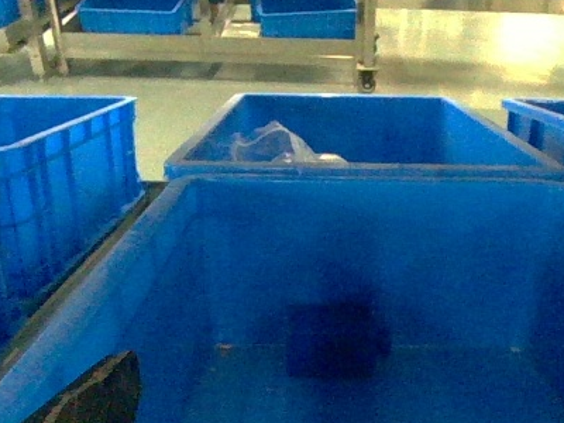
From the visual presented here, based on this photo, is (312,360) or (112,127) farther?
(112,127)

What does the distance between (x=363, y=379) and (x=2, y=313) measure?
1.086ft

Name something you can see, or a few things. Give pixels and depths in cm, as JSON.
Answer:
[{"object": "blue bin", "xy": [186, 267], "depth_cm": 42.9}]

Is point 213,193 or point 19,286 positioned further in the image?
point 19,286

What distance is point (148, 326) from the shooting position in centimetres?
33.5

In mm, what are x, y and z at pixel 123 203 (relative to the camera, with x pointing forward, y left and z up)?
(893, 241, 11)

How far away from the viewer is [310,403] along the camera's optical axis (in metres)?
0.435

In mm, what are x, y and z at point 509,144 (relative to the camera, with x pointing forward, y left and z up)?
(592, -241, 71)

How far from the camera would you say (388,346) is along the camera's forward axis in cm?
49.4

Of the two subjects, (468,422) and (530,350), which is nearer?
(468,422)

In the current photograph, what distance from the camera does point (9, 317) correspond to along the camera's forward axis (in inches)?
21.22

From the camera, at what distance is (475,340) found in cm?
49.1

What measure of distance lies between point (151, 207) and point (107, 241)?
16.26 inches

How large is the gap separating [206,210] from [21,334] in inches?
9.25

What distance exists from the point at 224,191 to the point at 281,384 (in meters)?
0.164

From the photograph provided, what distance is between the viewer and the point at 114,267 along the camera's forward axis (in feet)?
0.990

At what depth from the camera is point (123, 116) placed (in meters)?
0.899

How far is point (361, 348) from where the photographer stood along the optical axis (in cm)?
45.2
